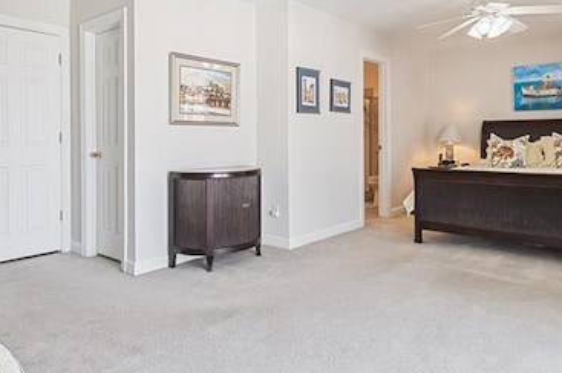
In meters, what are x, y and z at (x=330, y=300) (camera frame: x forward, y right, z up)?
(3.02, 0.32, -0.73)

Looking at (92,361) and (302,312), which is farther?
(302,312)

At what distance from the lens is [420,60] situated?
6640mm

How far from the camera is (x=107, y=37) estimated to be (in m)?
4.00

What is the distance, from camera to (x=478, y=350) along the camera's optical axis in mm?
2293

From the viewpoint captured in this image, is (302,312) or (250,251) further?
(250,251)

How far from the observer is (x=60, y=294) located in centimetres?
319

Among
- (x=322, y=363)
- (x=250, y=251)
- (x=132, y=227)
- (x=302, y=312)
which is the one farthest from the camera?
(x=250, y=251)

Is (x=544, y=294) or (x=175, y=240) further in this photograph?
(x=175, y=240)

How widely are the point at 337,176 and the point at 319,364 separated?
3062mm

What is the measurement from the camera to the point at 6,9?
12.5 ft

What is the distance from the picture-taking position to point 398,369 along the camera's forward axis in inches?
83.6

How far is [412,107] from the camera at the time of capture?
6.52 m

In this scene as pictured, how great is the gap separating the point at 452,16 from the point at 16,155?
460cm

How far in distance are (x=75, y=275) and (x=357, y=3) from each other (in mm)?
3553

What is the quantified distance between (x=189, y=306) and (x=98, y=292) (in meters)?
0.73

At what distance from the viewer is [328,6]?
4508 mm

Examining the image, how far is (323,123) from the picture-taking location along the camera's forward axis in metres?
4.81

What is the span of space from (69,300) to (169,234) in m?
0.98

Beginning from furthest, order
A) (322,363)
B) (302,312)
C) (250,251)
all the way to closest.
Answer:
(250,251) → (302,312) → (322,363)

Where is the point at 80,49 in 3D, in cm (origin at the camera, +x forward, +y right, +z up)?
(412, -186, 128)

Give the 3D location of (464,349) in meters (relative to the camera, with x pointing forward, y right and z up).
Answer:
(2.31, 0.91, -0.79)

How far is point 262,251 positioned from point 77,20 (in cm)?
278
